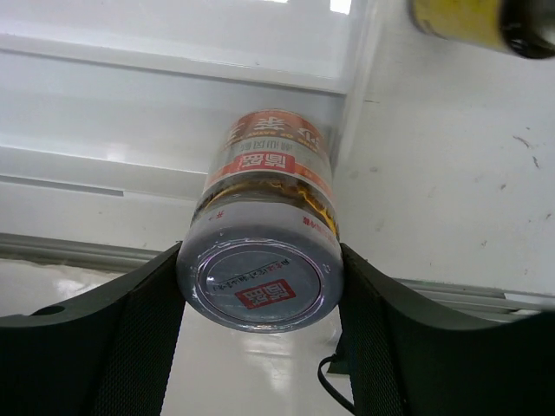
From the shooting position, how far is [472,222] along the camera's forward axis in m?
0.276

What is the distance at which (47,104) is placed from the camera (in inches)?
9.16

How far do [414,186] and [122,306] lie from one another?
0.232 m

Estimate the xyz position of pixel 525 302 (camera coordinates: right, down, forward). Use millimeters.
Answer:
(245, 88, 332)

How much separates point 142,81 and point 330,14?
12.5cm

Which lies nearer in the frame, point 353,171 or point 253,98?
point 253,98

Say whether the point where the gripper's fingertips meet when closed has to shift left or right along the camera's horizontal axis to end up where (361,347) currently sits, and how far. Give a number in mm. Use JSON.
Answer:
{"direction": "right", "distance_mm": 32}

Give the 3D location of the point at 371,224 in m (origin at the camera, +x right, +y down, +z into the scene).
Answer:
(0.078, 0.010, 0.282)

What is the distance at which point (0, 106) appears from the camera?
235mm

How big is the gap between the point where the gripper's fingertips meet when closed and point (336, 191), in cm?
13.3

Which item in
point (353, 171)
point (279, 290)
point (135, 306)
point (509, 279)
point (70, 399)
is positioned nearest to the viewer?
point (70, 399)

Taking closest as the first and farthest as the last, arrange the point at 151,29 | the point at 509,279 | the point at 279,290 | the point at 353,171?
the point at 279,290 < the point at 151,29 < the point at 353,171 < the point at 509,279

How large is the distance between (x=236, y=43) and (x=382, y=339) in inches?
7.41

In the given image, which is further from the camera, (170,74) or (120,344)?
(170,74)

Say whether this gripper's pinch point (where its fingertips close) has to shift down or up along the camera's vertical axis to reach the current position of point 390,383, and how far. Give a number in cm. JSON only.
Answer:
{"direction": "down", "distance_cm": 2.2}

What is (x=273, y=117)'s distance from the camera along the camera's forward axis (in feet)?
0.542

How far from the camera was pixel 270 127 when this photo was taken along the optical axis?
0.506ft

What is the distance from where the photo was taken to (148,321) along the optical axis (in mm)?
98

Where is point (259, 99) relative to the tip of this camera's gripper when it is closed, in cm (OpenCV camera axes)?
(-0.6, -9.2, 7.4)

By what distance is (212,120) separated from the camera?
23.3 centimetres

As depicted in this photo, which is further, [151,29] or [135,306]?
[151,29]

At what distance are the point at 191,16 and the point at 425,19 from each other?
13.1 cm

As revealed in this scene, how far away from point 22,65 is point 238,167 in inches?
7.58

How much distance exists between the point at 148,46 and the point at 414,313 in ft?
0.701

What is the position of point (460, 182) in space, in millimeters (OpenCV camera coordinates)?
(139, -23, 256)

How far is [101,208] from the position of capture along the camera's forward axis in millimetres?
288

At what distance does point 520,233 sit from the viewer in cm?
27.9
